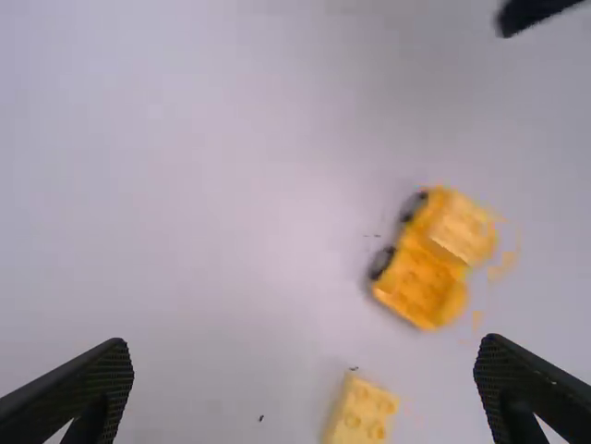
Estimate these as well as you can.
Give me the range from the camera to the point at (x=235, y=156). 0.259 m
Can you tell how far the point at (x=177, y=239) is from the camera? 0.243 m
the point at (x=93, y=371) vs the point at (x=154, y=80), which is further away the point at (x=154, y=80)
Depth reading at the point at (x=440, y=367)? 0.250 m
